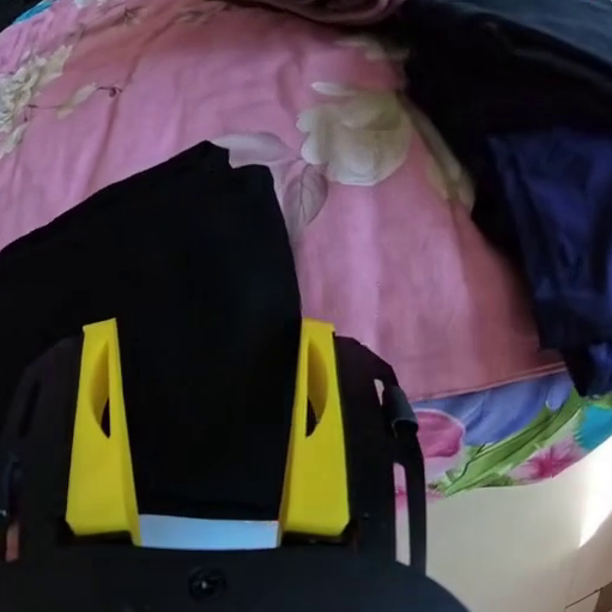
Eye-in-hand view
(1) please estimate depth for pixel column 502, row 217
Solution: 0.175 metres
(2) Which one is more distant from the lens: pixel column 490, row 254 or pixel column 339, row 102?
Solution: pixel column 339, row 102
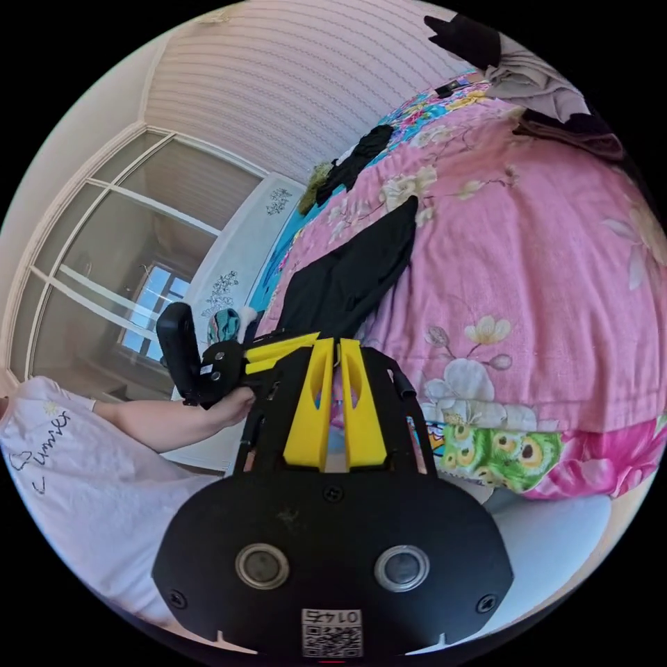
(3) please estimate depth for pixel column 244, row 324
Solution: 0.845 metres
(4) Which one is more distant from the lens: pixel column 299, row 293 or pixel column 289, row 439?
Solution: pixel column 299, row 293
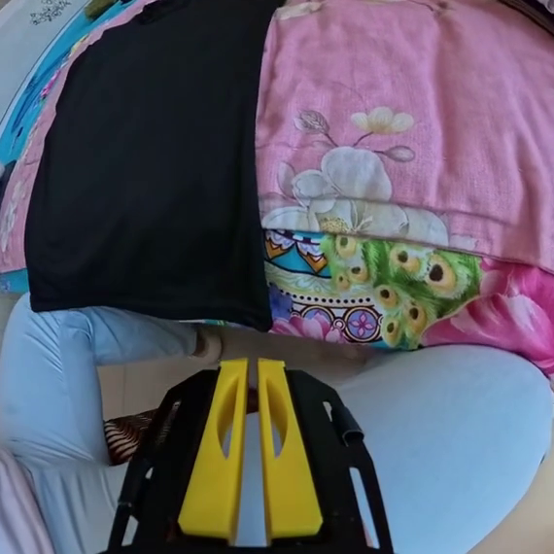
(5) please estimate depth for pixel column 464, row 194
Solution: 0.162 metres
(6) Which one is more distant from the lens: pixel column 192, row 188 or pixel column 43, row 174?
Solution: pixel column 43, row 174
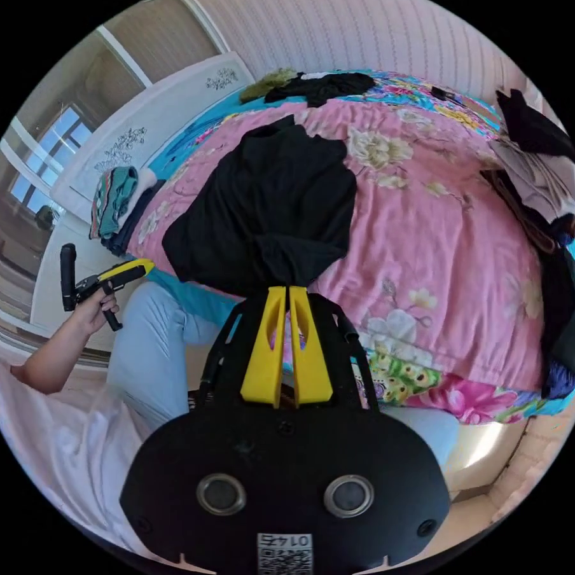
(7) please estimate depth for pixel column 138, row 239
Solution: 0.480 metres
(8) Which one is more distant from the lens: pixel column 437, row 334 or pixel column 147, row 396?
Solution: pixel column 147, row 396
